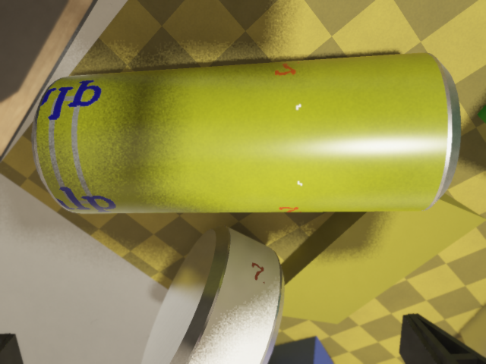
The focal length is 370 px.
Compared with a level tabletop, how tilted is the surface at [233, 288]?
76 degrees.
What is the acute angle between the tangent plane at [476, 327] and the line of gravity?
0 degrees.
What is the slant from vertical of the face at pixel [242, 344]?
43 degrees.
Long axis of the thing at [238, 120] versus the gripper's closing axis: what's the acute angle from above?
4 degrees.
